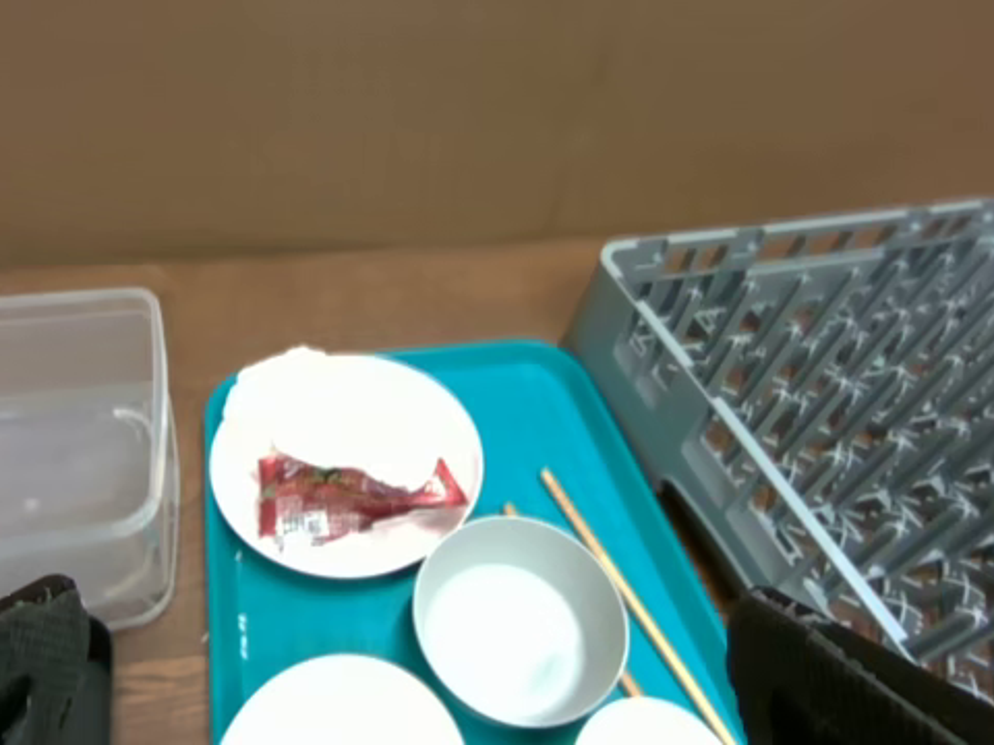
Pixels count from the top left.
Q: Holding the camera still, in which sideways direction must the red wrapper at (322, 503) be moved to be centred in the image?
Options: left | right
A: right
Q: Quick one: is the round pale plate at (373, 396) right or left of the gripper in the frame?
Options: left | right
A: left
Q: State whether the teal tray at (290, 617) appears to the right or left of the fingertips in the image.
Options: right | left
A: left
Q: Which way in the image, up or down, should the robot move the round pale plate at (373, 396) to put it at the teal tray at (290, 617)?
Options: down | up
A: down
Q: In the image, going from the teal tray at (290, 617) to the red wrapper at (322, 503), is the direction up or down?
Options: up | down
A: up
